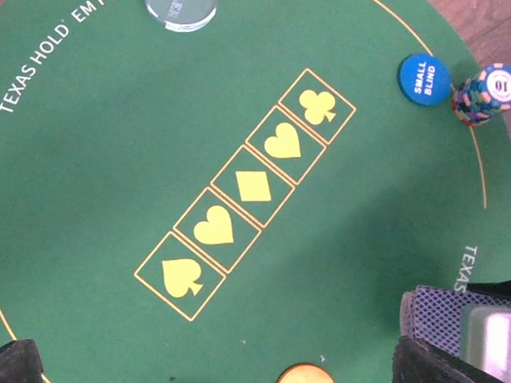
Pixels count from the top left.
Input: Q: lateral offset of the blue disc from the end effector's fingertips.
Output: right: 7.4 inches
Input: How far vertically does the blue disc sit from the gripper's forward line, in the gripper's own frame?
Output: up: 1.8 inches
Input: gripper pushed 30 inches where it points... still short of the blue disc?
Output: no
